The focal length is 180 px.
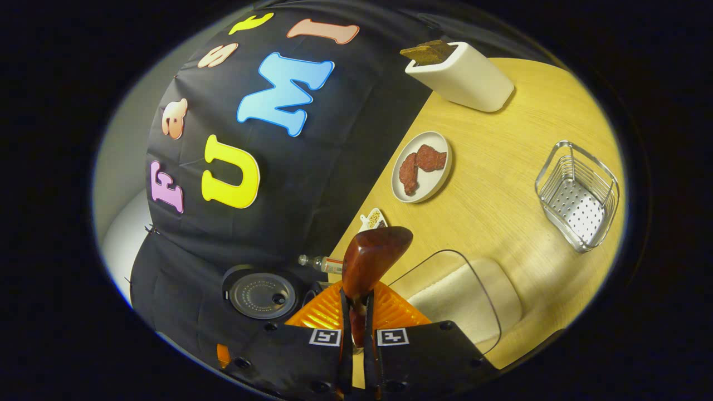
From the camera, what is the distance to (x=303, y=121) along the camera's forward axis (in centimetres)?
56.2

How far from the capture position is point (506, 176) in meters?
0.217

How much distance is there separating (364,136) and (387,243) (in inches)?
24.58

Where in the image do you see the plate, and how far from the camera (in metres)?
[420,167], 0.424 metres

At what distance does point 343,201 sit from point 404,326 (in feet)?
2.293

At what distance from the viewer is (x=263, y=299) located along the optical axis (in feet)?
1.255

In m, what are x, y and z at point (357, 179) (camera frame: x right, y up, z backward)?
(0.002, 0.111, -0.717)

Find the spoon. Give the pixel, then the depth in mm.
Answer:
(372, 260), 85 mm

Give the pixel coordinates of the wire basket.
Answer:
(579,195)

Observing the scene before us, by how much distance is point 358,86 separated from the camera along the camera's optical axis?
515 mm

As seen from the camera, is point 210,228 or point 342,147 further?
point 210,228

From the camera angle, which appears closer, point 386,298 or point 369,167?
point 386,298

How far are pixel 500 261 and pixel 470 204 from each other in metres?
0.133

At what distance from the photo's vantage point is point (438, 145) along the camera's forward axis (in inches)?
15.01

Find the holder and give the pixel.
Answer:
[462, 75]

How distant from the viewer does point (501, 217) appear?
0.697ft

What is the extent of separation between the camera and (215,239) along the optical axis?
2.423 feet

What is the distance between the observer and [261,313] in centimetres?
36.7

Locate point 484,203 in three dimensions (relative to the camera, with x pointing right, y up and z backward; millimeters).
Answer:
(220, 1, -252)

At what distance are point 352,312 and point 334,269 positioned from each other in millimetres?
504

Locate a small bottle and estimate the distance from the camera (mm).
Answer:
(320, 263), 555 mm

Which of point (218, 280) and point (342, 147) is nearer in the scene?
point (342, 147)
